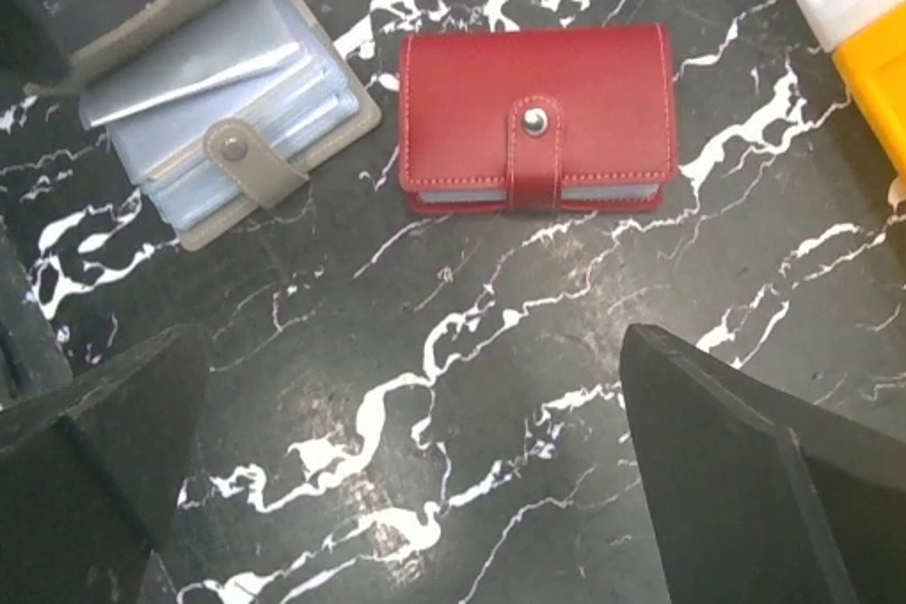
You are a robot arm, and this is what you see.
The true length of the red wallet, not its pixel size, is 4.0 in.
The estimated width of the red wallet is 2.8 in.
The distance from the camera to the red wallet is 11.3 in.
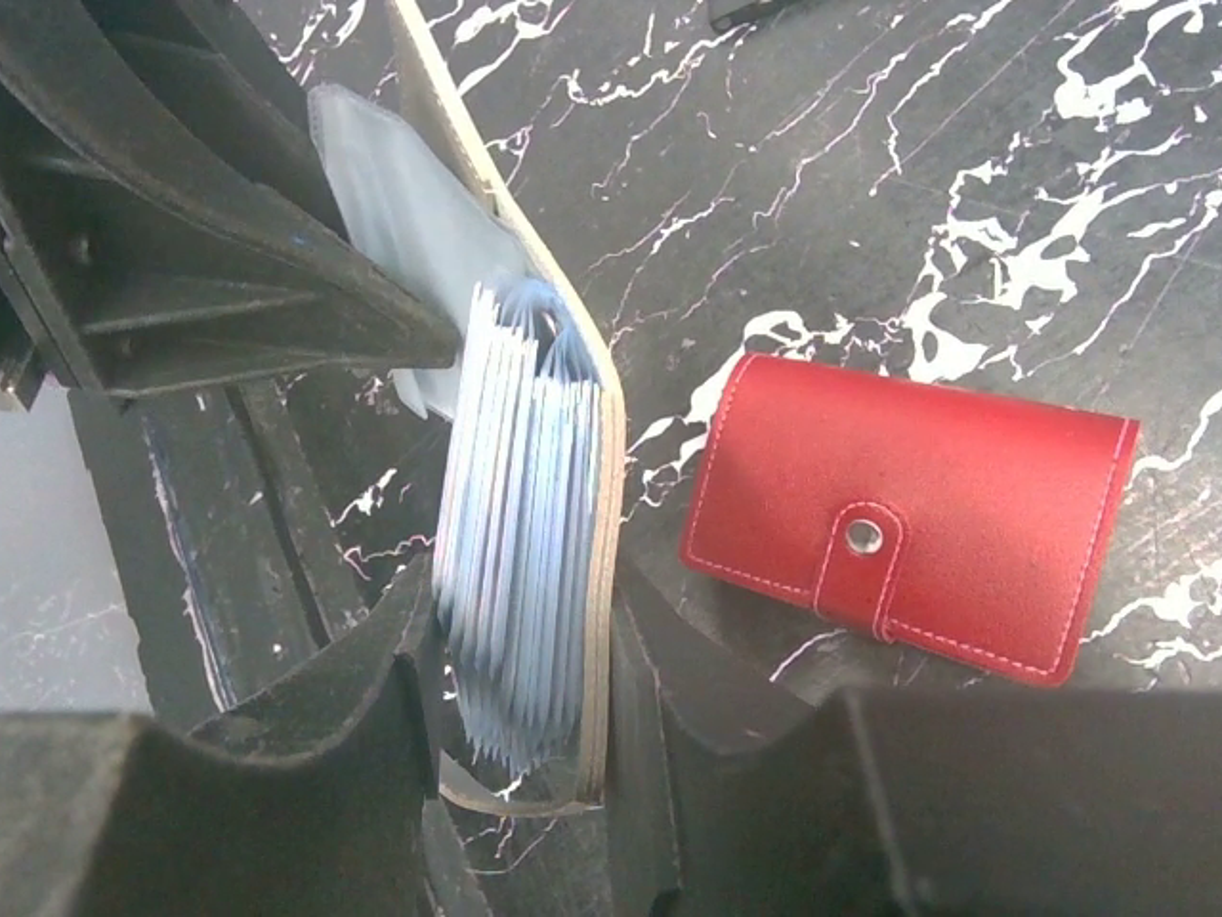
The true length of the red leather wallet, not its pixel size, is 4.0 in.
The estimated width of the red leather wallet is 2.7 in.
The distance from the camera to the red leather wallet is 8.5 in.
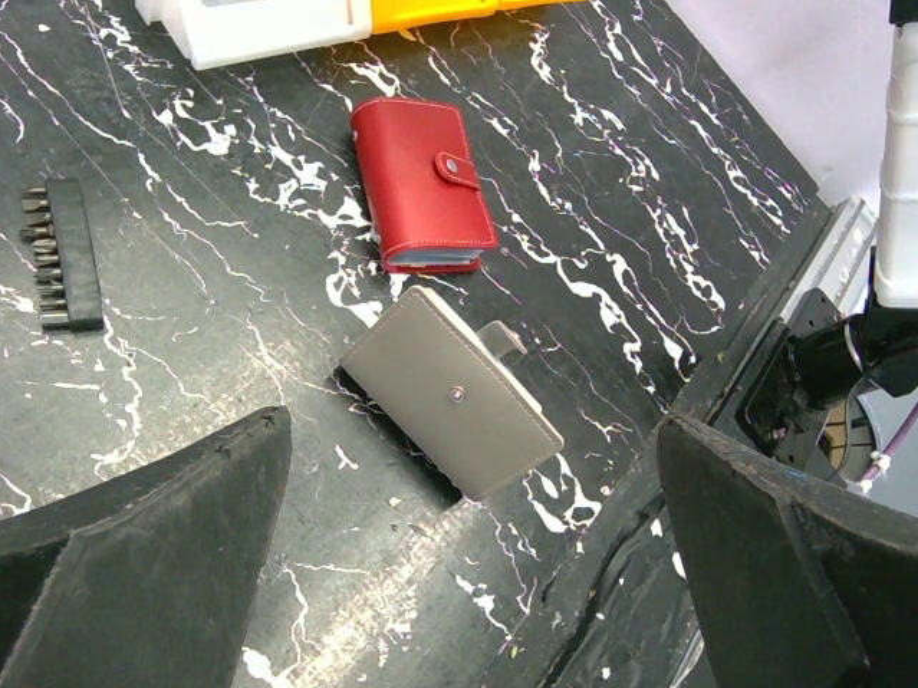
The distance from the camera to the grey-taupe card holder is 11.9 in.
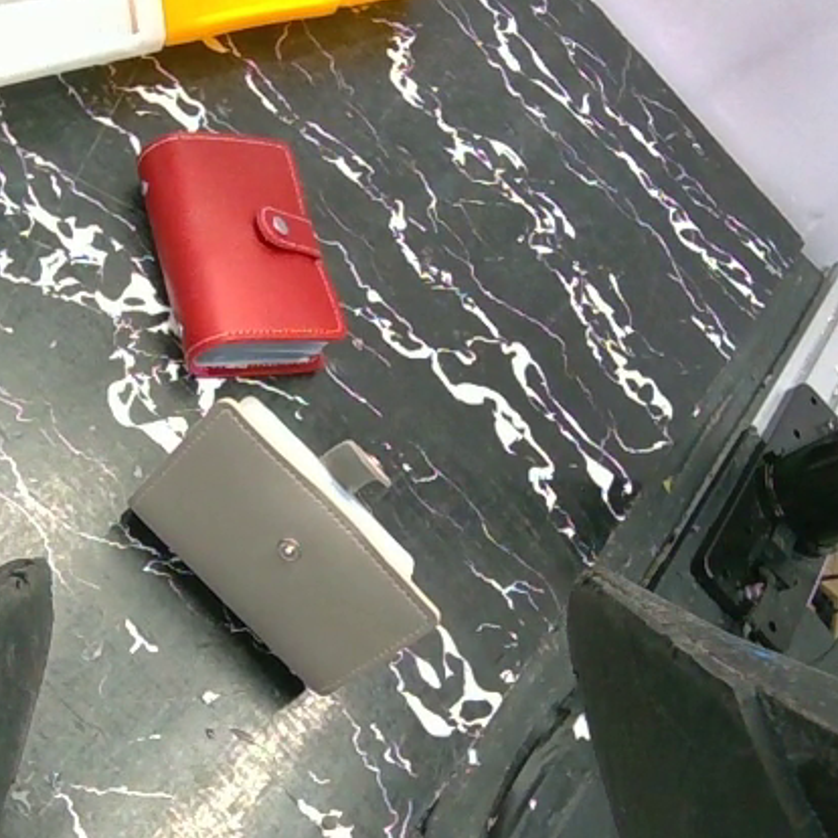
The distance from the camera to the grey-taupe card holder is 11.9 in.
